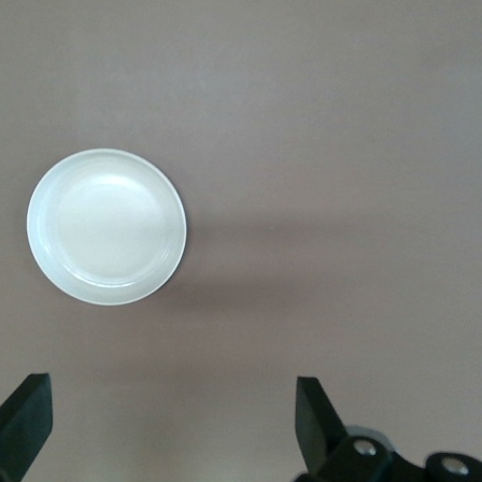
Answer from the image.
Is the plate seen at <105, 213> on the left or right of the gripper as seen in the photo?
left

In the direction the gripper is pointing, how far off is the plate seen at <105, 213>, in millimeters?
378

